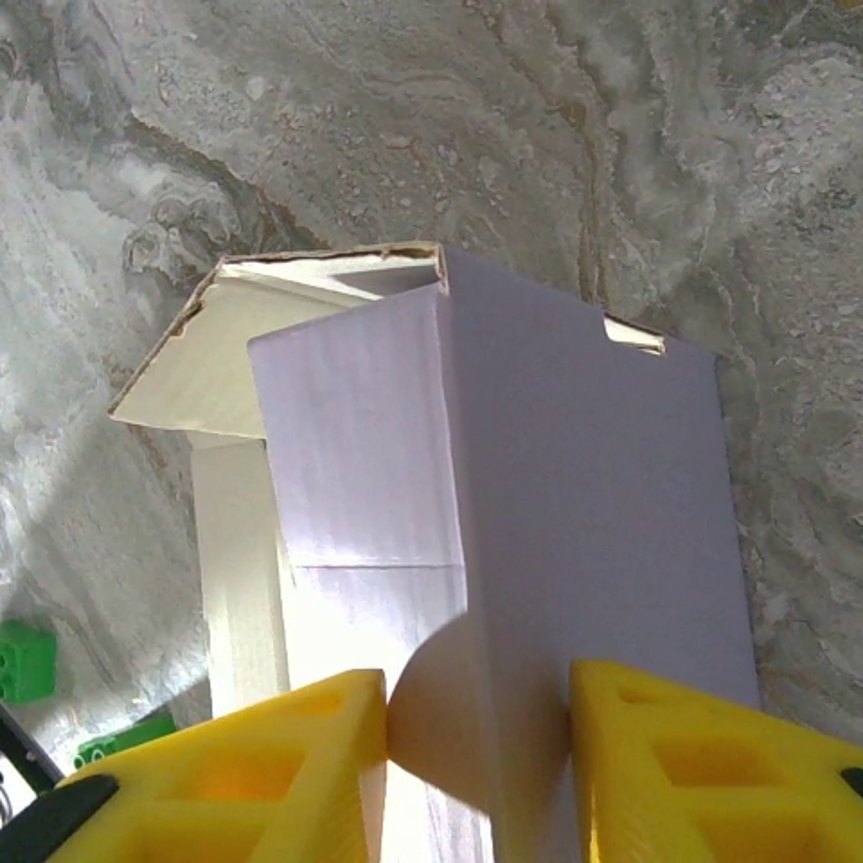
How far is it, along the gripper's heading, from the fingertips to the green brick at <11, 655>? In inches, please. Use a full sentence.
The green brick at <11, 655> lies ahead of the gripper tips, along the gripper axis, by 8.4 in.
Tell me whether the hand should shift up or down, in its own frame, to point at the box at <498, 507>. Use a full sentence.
To aim directly at the box at <498, 507>, the end effector must shift, in its own frame, up.
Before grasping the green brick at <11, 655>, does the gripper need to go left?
yep
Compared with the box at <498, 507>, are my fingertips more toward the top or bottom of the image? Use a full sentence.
The fingertips are nearer the bottom of the image than the box at <498, 507>.
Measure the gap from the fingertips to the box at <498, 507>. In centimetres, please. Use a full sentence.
The distance from the fingertips to the box at <498, 507> is 2.6 cm.
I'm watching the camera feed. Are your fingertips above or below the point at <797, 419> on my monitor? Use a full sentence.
The fingertips appear below the point at <797, 419> in the picture.
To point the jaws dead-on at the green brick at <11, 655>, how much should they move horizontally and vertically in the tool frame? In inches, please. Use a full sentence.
In the gripper's own frame, pointing the fingers straight at the green brick at <11, 655> calls for a shift of 9.5 in left and 7.5 in down.
